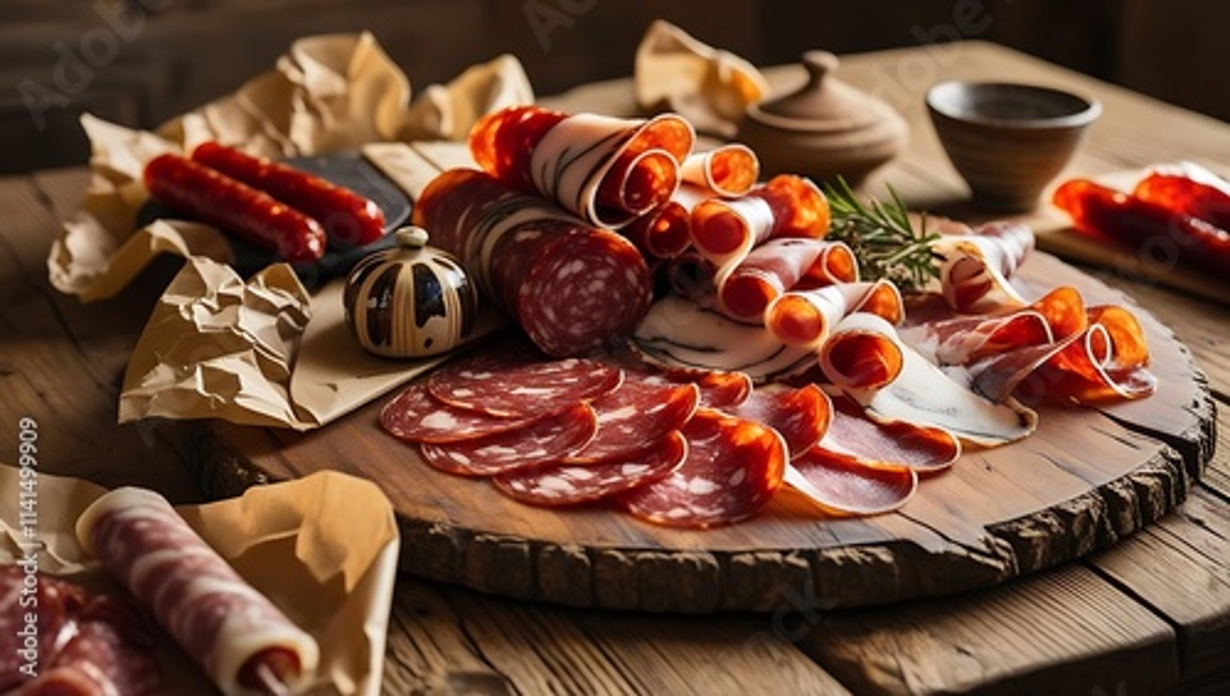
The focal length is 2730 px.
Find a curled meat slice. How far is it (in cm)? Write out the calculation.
Location: (586, 158)
Opposite edges: (471, 143), (677, 170)
Size in the image = sqrt((677 - 471)**2 + (170 - 143)**2) = 208 px
Physical size ~ 13.4 cm
Depth = focal length * physical size / size in the image = 2730 * 13.4 / 208 = 175.9 cm
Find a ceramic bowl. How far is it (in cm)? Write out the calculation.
Location: (1009, 136)
Opposite edges: (936, 129), (1078, 143)
Size in the image = sqrt((1078 - 936)**2 + (143 - 129)**2) = 143 px
Physical size ~ 10.8 cm
Depth = focal length * physical size / size in the image = 2730 * 10.8 / 143 = 206.2 cm
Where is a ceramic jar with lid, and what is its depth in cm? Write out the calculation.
Location: (822, 129)
Opposite edges: (741, 124), (906, 131)
Size in the image = sqrt((906 - 741)**2 + (131 - 124)**2) = 165 px
Physical size ~ 12.4 cm
Depth = focal length * physical size / size in the image = 2730 * 12.4 / 165 = 205.2 cm
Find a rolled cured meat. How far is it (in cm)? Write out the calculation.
Location: (539, 261)
Opposite edges: (424, 190), (635, 325)
Size in the image = sqrt((635 - 424)**2 + (325 - 190)**2) = 250 px
Physical size ~ 15.9 cm
Depth = focal length * physical size / size in the image = 2730 * 15.9 / 250 = 173.6 cm
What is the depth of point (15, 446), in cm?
170.2
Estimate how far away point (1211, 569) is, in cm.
155.2
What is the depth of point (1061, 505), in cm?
155.2
